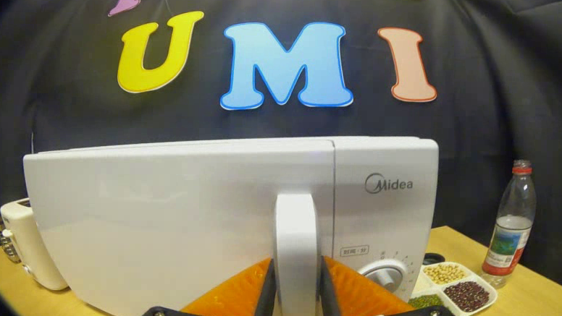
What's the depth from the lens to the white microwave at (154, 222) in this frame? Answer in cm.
It's about 13.0 centimeters away.

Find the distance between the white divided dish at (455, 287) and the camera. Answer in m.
Maybe 0.200 meters.

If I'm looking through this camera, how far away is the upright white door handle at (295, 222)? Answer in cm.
Estimated at 10.7 centimeters.

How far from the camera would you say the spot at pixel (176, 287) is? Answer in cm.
Somewhere near 13.5 centimeters.

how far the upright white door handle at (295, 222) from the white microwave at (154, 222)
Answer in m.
I get 0.091 meters.

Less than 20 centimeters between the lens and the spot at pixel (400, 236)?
Yep

